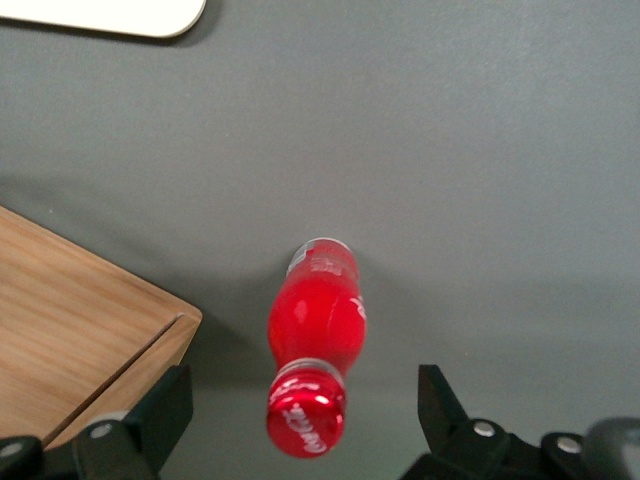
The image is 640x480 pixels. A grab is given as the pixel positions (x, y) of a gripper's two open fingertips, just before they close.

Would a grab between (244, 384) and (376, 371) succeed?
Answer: Yes

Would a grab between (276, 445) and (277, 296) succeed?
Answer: Yes

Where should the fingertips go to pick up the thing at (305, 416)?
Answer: [[247, 370], [370, 381]]

